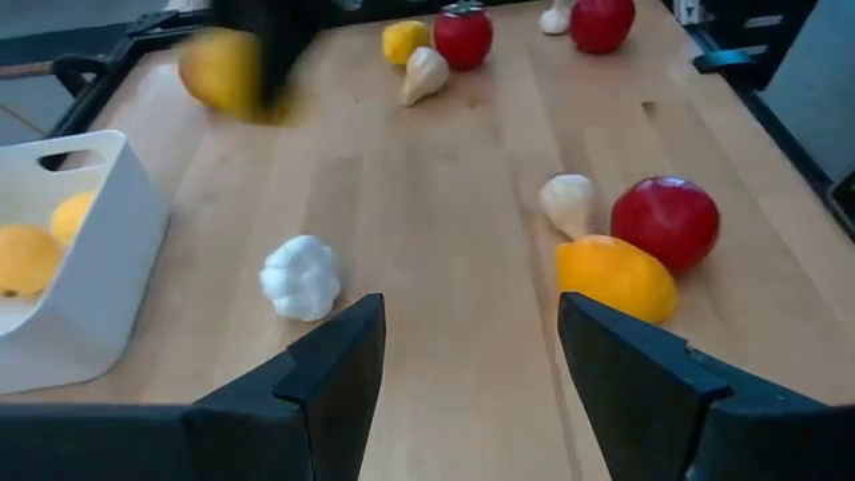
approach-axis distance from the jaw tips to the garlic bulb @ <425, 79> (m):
0.391
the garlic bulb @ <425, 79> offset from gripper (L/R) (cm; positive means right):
-1.8
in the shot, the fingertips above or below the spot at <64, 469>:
above
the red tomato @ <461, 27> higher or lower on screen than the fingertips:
higher
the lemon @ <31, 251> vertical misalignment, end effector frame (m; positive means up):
-0.069
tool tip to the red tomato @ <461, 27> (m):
0.437
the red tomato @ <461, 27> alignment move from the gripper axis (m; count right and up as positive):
(0.021, 0.117)
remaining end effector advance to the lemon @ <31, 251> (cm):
22.7
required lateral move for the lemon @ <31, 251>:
left
